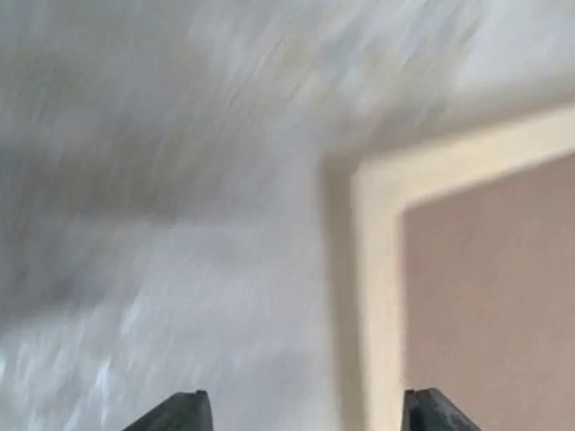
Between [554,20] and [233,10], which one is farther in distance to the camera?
[554,20]

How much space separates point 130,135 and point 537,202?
0.487ft

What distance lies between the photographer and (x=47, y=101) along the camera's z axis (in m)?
0.154

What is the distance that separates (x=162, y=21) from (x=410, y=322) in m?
0.121

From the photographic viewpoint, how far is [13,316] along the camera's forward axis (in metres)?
0.160

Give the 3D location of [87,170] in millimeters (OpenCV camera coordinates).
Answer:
(-45, -10, 161)

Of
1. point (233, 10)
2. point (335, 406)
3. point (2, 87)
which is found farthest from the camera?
point (335, 406)

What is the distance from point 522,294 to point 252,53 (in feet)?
0.468

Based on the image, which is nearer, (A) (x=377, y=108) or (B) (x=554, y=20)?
(A) (x=377, y=108)

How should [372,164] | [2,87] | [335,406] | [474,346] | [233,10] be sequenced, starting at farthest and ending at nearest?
[474,346] → [335,406] → [372,164] → [233,10] → [2,87]

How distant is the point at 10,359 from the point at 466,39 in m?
0.154

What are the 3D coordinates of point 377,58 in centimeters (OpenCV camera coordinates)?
(2.5, -4.3, 19.5)

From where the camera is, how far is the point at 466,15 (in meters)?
0.207

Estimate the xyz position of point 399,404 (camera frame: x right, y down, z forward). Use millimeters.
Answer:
(38, 64, 224)

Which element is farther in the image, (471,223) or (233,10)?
(471,223)

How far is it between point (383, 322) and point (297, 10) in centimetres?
9.4

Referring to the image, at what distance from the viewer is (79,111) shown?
158 mm

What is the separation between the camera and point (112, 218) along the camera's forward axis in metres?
0.167

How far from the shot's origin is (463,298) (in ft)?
0.768

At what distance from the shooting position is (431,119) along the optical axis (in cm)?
21.1

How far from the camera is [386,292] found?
0.680 ft

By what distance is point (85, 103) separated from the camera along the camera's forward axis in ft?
0.517

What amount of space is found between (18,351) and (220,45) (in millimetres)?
86
